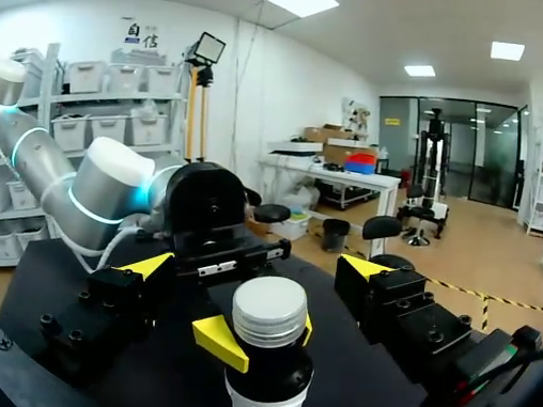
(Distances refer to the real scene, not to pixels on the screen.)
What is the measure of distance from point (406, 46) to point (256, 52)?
2.246 m

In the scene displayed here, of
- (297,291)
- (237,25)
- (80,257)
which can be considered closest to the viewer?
(297,291)

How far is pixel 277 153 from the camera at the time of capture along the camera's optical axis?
2454 mm

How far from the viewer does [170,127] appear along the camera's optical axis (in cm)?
178.7

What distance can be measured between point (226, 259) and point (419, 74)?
4756 mm

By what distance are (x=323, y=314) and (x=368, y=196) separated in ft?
11.917

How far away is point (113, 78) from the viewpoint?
46.75 inches

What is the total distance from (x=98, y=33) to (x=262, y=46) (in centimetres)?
199.8

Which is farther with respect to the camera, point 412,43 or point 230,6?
point 412,43

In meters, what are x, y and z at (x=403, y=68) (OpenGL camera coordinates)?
(2.540, 2.424, -3.129)

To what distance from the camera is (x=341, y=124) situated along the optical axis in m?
3.801

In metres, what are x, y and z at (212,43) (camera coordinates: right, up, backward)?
(-0.428, 1.176, -1.313)

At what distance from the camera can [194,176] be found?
6.55 inches

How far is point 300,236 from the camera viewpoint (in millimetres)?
2365

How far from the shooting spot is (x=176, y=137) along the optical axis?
5.573 feet

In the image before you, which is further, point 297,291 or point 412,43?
point 412,43

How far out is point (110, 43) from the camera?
1.316 m

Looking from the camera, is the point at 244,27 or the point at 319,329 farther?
the point at 244,27

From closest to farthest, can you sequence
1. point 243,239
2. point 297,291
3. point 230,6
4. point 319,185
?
point 297,291, point 243,239, point 230,6, point 319,185

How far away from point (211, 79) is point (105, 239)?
181.4 centimetres

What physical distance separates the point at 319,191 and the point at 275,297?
10.516ft

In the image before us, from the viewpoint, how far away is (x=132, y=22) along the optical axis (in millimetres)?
1357

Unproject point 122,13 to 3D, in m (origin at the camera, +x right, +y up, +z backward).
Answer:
(-1.469, 1.851, -1.238)
